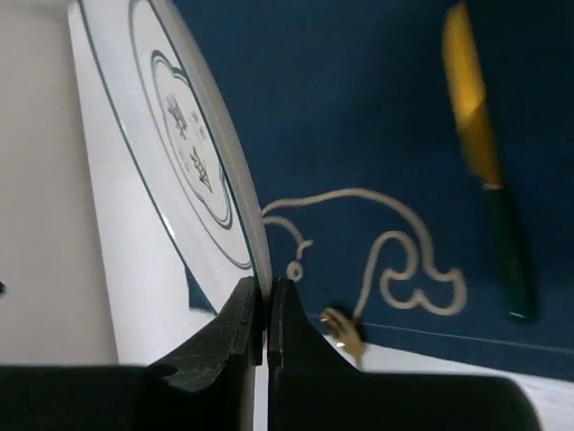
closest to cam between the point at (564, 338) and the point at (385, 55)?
point at (564, 338)
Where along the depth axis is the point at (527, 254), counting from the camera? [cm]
25.5
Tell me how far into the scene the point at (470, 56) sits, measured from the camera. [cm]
26.9
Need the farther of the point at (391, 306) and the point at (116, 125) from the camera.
point at (116, 125)
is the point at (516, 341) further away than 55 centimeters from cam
No
